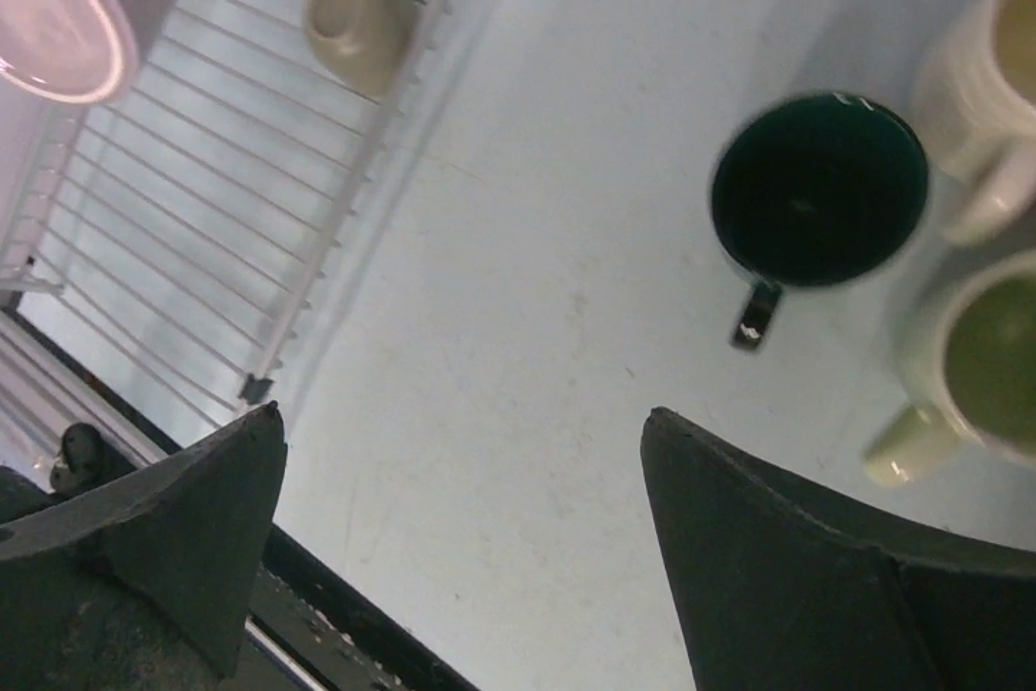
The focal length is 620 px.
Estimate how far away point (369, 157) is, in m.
0.39
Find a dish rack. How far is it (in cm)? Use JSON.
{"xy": [210, 187], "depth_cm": 52.1}
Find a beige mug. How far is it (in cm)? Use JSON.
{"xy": [986, 339], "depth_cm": 31.8}
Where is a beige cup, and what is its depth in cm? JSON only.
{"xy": [359, 29], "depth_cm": 35.5}
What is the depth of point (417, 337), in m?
0.45
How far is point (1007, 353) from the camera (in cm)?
31.5
